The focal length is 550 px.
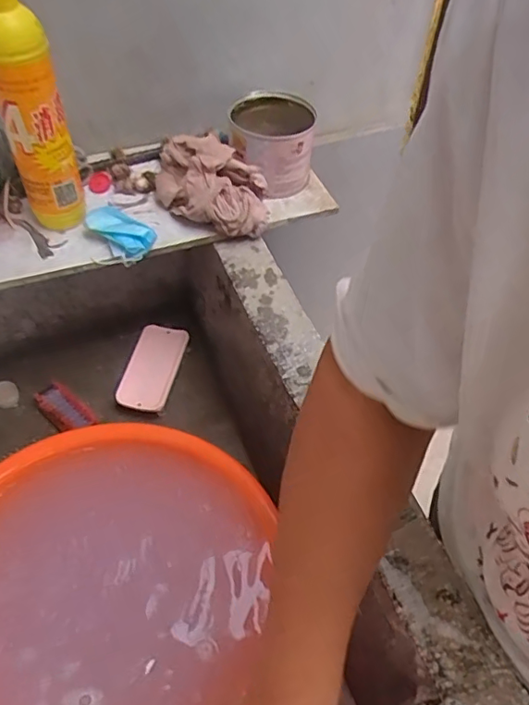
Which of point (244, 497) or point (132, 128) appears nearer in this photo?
point (244, 497)

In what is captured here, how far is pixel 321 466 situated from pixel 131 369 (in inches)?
18.19

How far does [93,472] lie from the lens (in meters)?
0.570

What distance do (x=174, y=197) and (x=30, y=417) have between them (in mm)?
341

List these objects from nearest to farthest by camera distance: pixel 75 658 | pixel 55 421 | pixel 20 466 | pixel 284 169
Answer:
pixel 75 658 < pixel 20 466 < pixel 284 169 < pixel 55 421

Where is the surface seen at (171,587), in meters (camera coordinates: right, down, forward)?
(-0.086, 0.216, 0.494)

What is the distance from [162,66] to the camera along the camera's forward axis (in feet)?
1.965

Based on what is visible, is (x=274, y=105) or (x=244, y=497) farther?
(x=274, y=105)

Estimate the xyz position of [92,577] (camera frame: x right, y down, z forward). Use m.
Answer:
(-0.162, 0.214, 0.508)

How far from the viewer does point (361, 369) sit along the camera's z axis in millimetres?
294

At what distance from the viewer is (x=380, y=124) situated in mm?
807

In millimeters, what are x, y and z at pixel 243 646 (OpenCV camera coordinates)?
(-18, 259, 469)

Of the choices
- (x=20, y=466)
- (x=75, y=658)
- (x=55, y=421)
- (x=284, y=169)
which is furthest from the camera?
(x=55, y=421)

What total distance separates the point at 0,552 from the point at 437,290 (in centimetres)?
47.9

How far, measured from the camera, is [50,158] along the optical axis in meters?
0.541

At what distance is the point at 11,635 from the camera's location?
468mm

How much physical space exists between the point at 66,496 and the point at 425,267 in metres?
0.459

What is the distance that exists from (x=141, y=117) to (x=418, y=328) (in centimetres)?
53.5

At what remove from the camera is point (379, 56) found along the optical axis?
730 mm

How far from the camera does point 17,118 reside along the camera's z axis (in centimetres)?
50.8

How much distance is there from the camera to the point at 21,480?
550 mm

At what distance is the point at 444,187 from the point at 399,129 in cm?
68.4
